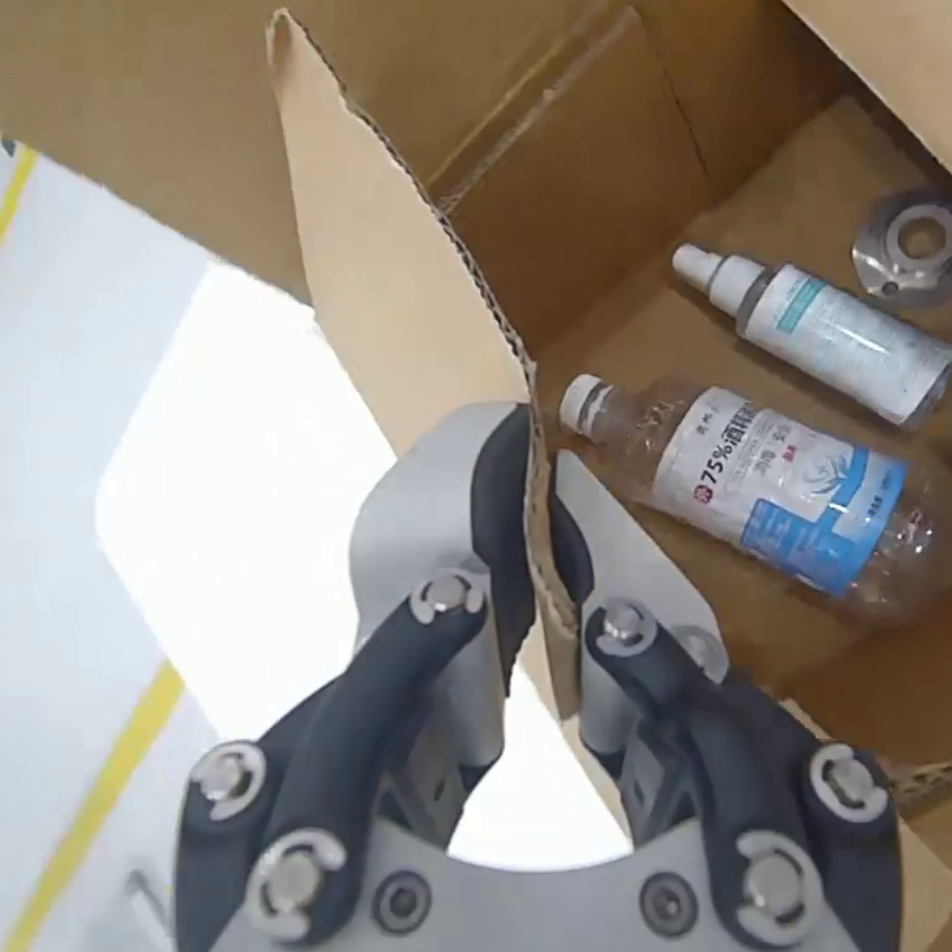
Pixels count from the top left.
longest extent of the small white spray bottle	134 millimetres
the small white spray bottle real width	37 millimetres
